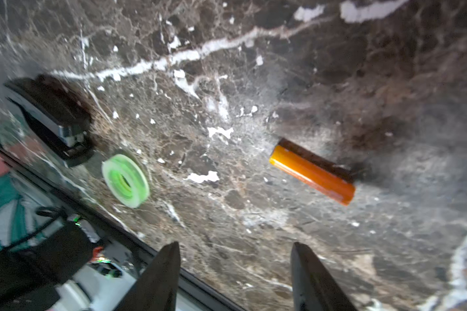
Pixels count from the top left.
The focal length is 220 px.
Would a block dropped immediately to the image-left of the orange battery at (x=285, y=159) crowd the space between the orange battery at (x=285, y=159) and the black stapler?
Yes
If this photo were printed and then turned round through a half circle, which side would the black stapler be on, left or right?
Right
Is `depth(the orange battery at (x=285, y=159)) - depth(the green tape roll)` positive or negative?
Negative
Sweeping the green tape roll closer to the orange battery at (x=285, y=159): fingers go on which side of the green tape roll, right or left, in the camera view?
Left
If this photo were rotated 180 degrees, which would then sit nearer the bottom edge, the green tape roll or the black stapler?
The black stapler
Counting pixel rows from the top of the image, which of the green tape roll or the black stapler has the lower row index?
The black stapler
